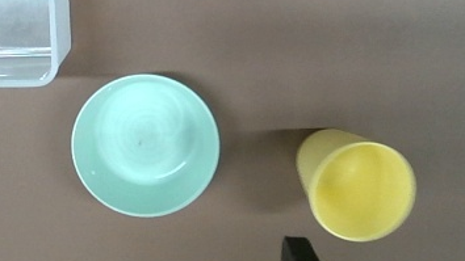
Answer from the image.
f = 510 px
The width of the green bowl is 0.122 m.
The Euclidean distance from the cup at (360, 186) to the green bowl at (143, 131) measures 0.193 m.
